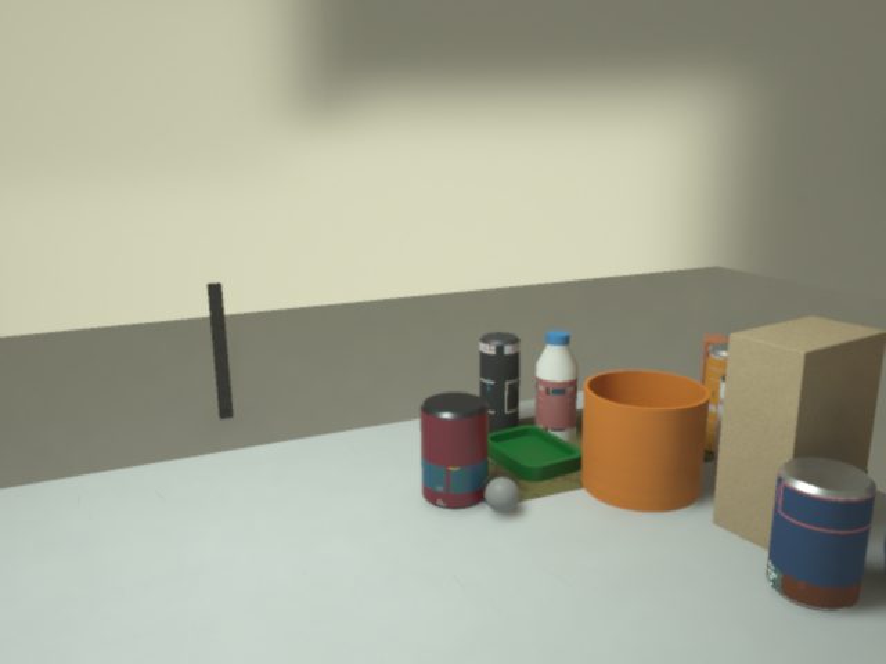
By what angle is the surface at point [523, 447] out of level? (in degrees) 1
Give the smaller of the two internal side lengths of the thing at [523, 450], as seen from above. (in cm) 7.0
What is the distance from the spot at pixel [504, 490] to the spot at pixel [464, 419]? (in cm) 8.5
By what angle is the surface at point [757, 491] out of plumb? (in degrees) 0
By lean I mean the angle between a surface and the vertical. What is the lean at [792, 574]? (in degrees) 0
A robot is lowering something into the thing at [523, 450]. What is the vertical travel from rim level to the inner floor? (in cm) 1.1
